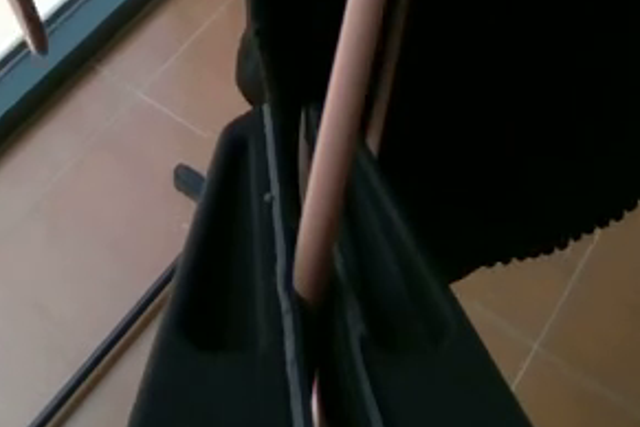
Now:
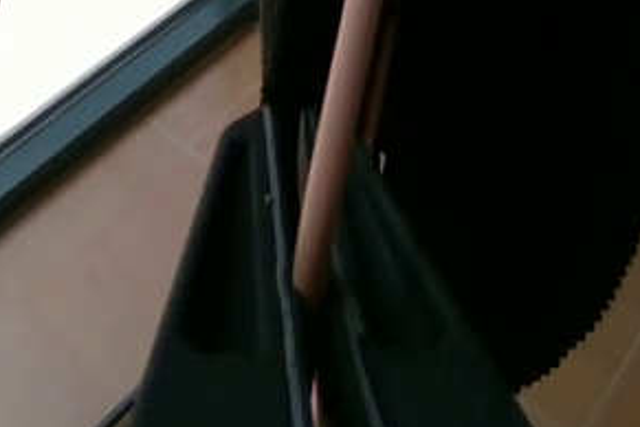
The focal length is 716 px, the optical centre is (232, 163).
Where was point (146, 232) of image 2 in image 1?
[107, 183]
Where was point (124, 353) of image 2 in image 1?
[95, 304]
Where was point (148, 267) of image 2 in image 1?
[112, 218]
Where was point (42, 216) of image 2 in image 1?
[1, 177]
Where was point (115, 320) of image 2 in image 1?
[84, 273]
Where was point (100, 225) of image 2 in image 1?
[60, 180]
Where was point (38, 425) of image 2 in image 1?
[16, 382]
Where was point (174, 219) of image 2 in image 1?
[135, 168]
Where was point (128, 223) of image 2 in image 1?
[89, 176]
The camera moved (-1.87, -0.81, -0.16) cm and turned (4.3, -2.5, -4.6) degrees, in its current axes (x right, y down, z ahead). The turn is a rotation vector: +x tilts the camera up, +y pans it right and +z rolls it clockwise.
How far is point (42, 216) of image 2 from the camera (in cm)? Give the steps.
Match in image 1: (1, 177)
Lens distortion: small
With the camera's turn undone = (1, 177) rotated by (-4.3, 2.5, 4.6) degrees = (32, 213)
Shift in x = 32 - 42 = -10 px
Pixels from centre = 32 - 232 = -200 px
Depth = (focal length × move right - pixels from centre × move ahead) / shift = (716 × (-1.87) - (-200) × (-0.16)) / (-10) = (-1338.92 - 32) / (-10) = -1370.92 / (-10) = 137.1 cm
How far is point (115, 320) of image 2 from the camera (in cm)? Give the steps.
Match in image 1: (84, 273)
Lens distortion: small
With the camera's turn undone = (84, 273) rotated by (-4.3, 2.5, 4.6) degrees = (104, 316)
Shift in x = 104 - 115 = -11 px
Pixels from centre = 104 - 232 = -128 px
Depth = (focal length × move right - pixels from centre × move ahead) / shift = (716 × (-1.87) - (-128) × (-0.16)) / (-11) = (-1338.92 - 20.48) / (-11) = -1359.4 / (-11) = 123.6 cm
